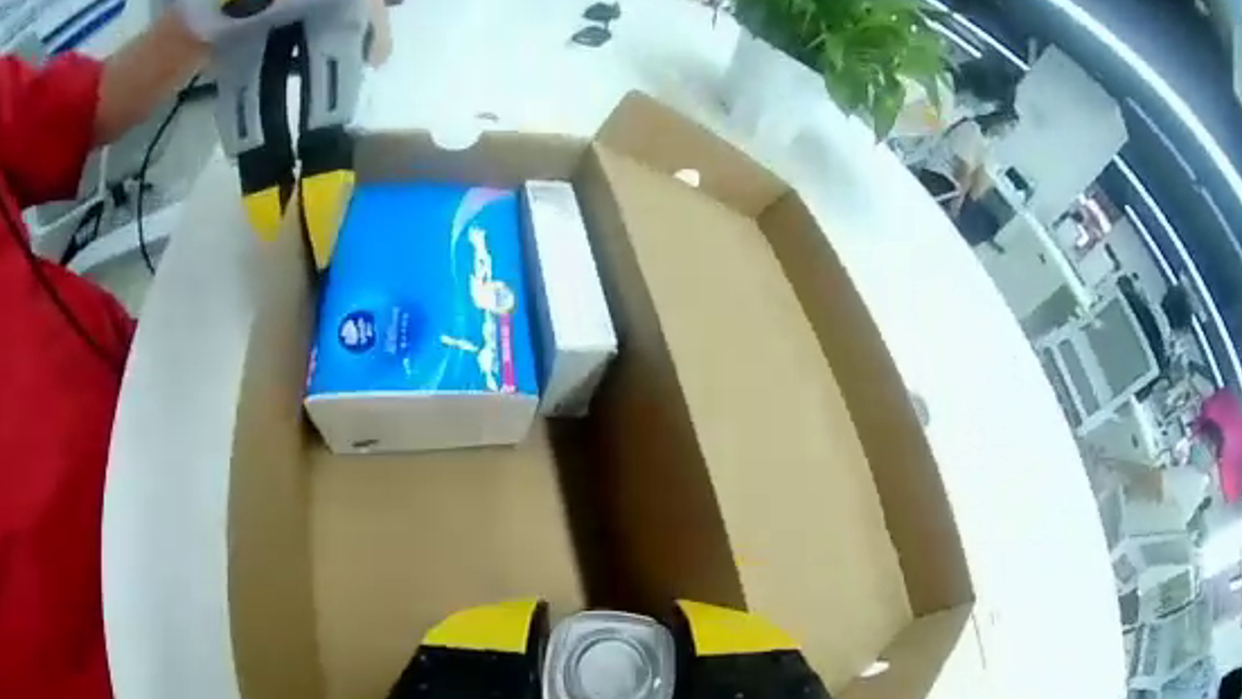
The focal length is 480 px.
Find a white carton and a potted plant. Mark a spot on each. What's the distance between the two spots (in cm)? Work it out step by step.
White carton: pixel (578, 346), depth ≈ 20.1 cm
Potted plant: pixel (828, 23), depth ≈ 38.0 cm
Difference in the image plane ≈ 50.4 cm
Depth difference = 38.0 - 20.1 = 17.9 cm
Total distance = √(difference in the image plane² + depth difference²) = √(50.4² + 17.9²) = 53.5 cm
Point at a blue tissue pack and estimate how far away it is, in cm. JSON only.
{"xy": [422, 350], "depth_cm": 18.4}
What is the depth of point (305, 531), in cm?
17.9
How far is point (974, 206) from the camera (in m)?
2.019
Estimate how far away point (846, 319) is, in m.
0.267
